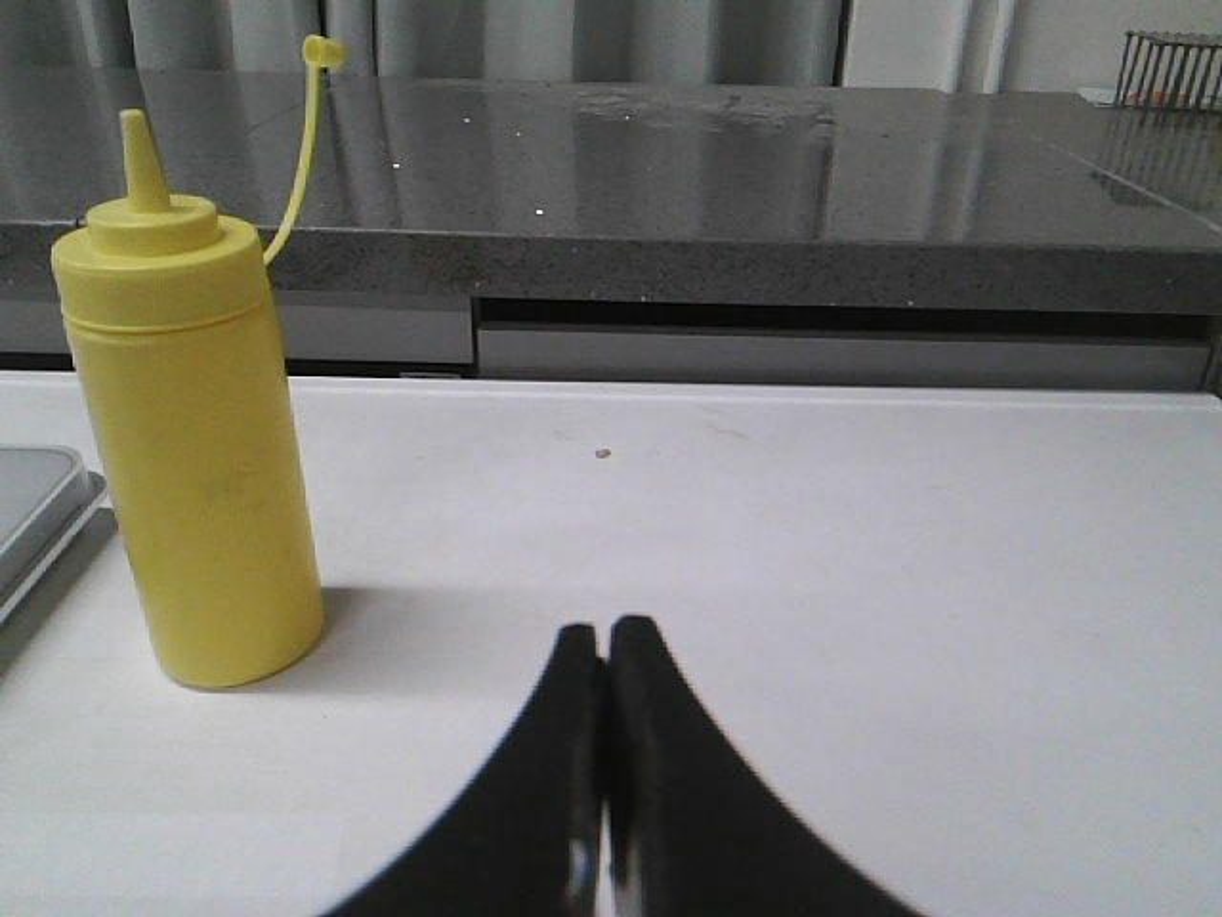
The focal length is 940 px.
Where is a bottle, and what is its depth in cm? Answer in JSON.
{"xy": [172, 323], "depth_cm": 28.6}
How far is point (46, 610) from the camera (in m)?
0.391
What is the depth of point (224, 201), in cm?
59.5
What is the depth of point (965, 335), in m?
0.593
